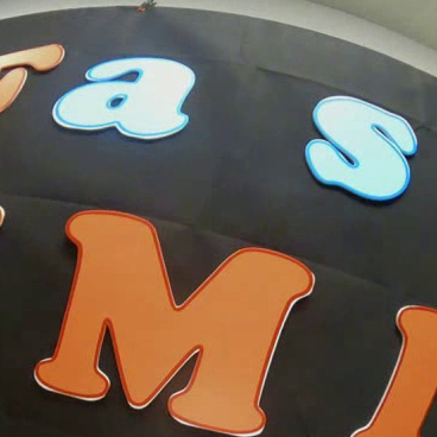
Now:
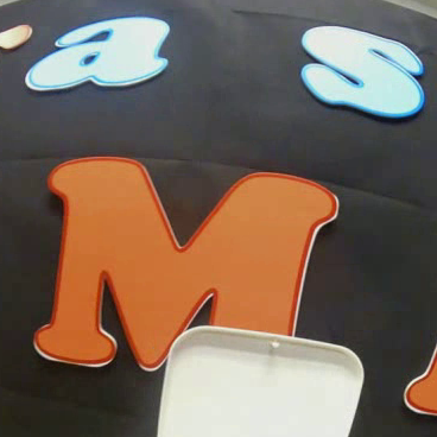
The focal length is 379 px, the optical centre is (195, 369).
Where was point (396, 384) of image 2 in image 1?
[342, 432]
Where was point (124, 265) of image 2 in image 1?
[125, 315]
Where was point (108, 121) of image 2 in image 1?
[126, 173]
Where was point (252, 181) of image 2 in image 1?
[245, 254]
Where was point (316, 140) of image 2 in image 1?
[306, 218]
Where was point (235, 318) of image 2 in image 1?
[215, 373]
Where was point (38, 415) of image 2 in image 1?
[26, 436]
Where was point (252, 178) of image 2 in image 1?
[245, 252]
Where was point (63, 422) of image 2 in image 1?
out of view
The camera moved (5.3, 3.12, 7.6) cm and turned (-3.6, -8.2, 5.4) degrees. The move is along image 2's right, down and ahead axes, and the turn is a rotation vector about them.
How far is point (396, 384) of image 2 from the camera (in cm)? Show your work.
Same point in image 1: (342, 432)
Lens distortion: too large to triangulate
Depth: about 45.1 cm
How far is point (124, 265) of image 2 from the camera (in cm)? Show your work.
Same point in image 1: (125, 315)
Lens distortion: too large to triangulate
Depth: about 43.6 cm
